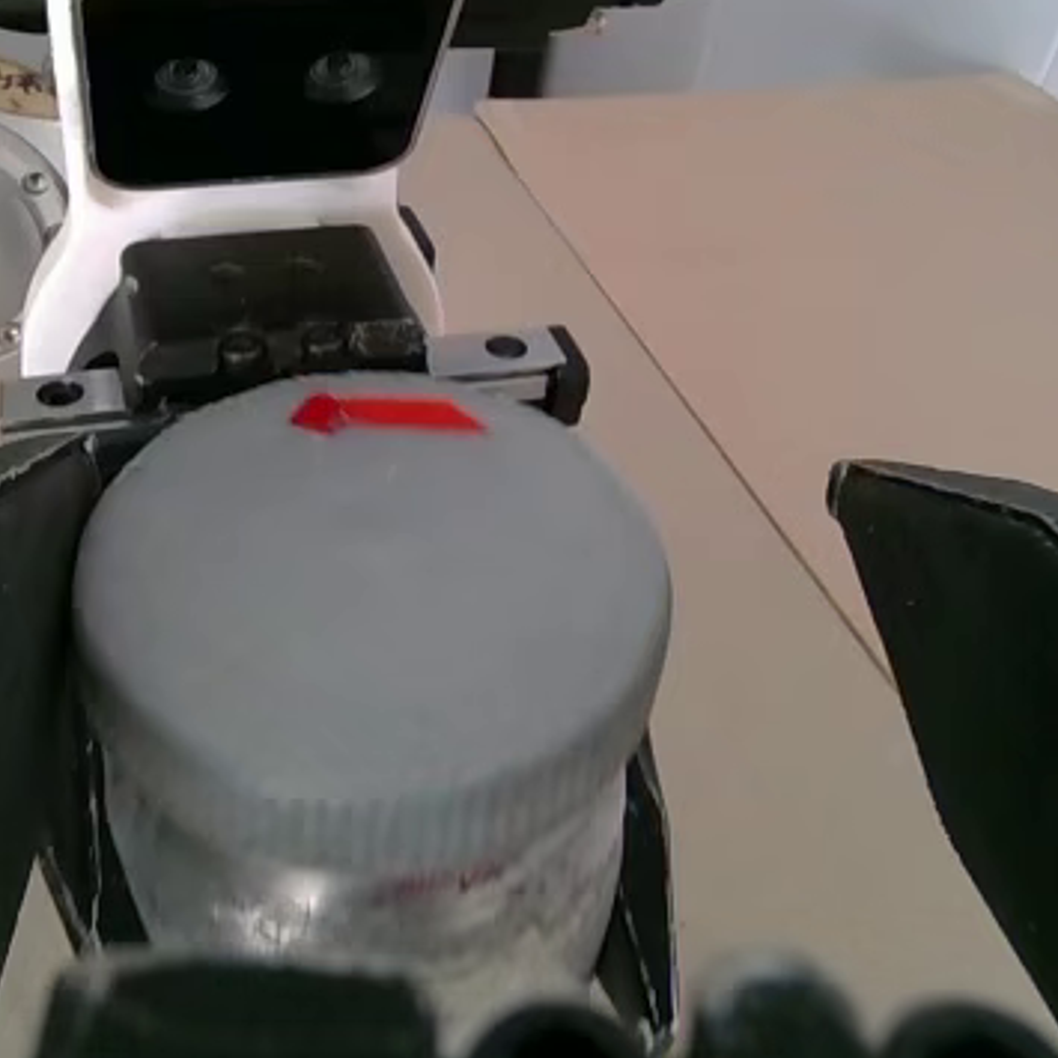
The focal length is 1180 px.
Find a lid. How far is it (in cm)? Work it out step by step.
Pixel: (377, 594)
Endpoints: (78, 622), (666, 622)
Span in the image = 666 - 78 = 588 px
True span ≈ 4.4 cm
Distance = focal length · true span / span in the image = 1180 · 4.4 / 588 = 8.8 cm
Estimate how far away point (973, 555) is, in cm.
8.2
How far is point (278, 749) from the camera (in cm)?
7.7
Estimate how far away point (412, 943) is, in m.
0.080
